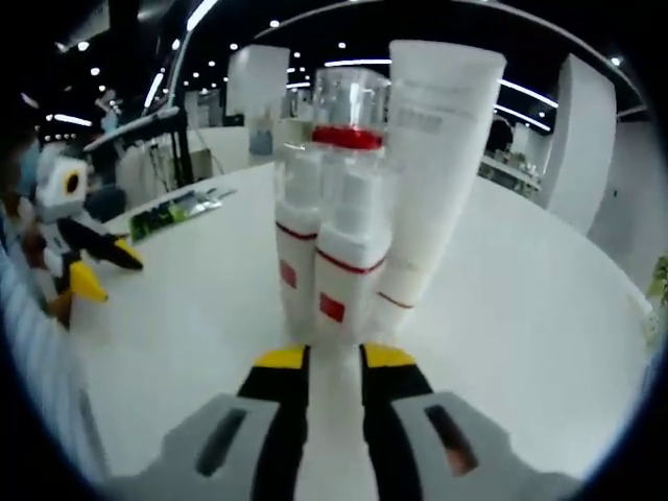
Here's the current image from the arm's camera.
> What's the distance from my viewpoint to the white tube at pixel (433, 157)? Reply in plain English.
Measured from the camera, the white tube at pixel (433, 157) is 89mm away.
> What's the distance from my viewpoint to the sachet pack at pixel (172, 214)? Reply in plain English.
Measured from the camera, the sachet pack at pixel (172, 214) is 282mm away.
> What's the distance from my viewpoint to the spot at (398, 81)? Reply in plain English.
Measured from the camera, the spot at (398, 81) is 83mm away.
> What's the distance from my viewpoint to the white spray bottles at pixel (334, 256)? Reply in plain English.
Measured from the camera, the white spray bottles at pixel (334, 256) is 94mm away.
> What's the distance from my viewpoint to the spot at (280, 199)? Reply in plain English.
Measured from the camera, the spot at (280, 199) is 108mm away.
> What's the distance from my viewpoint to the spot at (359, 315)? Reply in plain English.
Measured from the camera, the spot at (359, 315) is 110mm away.
